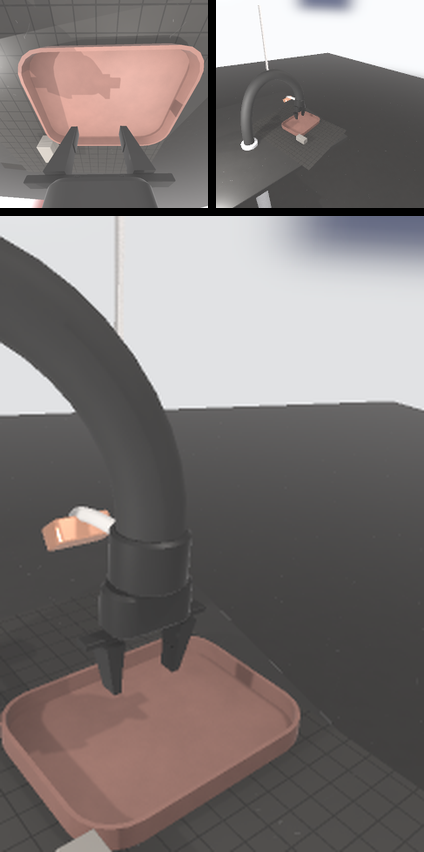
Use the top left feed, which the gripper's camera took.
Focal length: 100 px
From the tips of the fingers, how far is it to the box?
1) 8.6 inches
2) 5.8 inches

2) 5.8 inches

